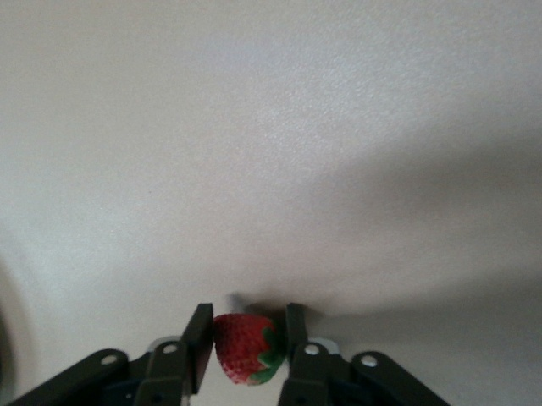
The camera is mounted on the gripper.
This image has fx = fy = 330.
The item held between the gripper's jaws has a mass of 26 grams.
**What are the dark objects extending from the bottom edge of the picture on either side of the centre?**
They are the two jaws of a gripper.

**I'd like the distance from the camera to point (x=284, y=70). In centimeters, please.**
Looks like 13.6cm.

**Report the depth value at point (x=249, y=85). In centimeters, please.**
Around 14.4cm.

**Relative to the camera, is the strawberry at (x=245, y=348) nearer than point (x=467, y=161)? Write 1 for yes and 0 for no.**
0

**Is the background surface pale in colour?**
Yes, the background surface is pale.

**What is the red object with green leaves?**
It is a strawberry.

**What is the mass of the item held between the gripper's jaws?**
26 grams

